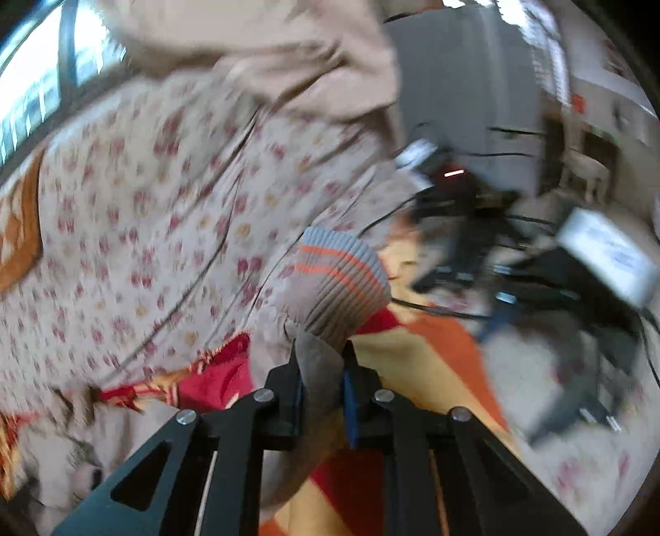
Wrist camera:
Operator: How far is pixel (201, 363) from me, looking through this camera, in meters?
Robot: 0.337 m
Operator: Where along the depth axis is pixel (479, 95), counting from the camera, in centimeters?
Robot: 39.2 cm
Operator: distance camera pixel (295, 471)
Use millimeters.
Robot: 81 mm
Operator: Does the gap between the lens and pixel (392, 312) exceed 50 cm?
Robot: no
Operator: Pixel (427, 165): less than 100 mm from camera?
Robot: no
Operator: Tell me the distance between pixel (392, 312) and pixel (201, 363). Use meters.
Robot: 0.284 m
